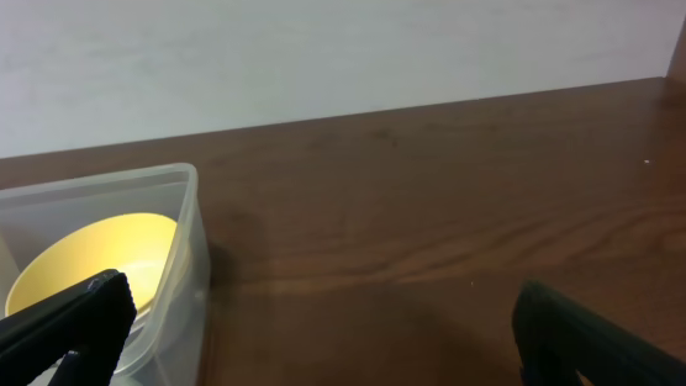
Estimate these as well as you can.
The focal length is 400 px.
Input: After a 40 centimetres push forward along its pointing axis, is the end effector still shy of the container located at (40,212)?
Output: No
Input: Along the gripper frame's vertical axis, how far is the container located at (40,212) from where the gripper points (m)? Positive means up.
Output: -0.101
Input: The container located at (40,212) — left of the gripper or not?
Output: Yes
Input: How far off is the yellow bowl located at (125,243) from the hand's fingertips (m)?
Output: 0.279
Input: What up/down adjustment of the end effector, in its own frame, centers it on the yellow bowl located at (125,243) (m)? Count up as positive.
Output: -0.124
